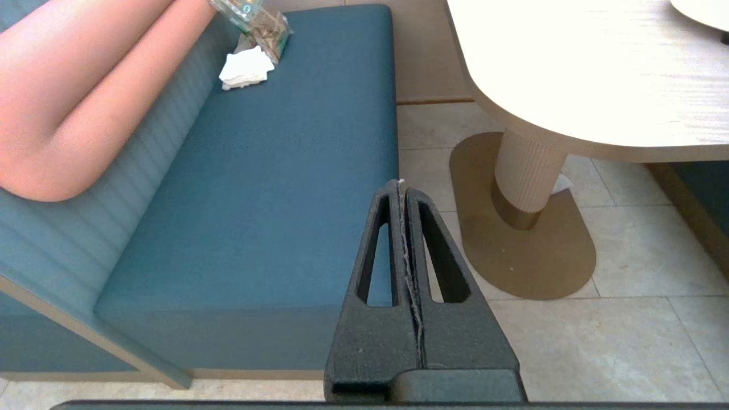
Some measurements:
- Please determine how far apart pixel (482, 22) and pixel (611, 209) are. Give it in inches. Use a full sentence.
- Pixel (611, 209) lies at a distance from pixel (482, 22) of about 38.8 in.
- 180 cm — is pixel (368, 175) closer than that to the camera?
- Yes.
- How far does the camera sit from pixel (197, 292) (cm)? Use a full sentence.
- The camera is separated from pixel (197, 292) by 60.4 cm.
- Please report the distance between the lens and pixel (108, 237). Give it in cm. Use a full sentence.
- Pixel (108, 237) sits 65.4 cm from the camera.
